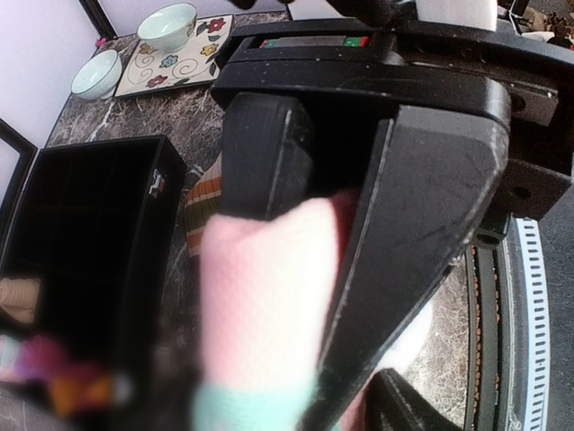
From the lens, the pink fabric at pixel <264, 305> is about 5.1cm away.
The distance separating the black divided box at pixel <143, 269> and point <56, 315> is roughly 14.9cm.
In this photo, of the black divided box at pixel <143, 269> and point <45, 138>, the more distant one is point <45, 138>.
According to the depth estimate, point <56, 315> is 30.2cm from the camera.
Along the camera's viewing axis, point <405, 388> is 6.9cm out.
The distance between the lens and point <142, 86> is 47.5cm.
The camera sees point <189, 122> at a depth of 44.3cm.
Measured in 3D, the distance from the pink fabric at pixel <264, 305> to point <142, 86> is 54.5cm.
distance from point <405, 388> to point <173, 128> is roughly 45.9cm
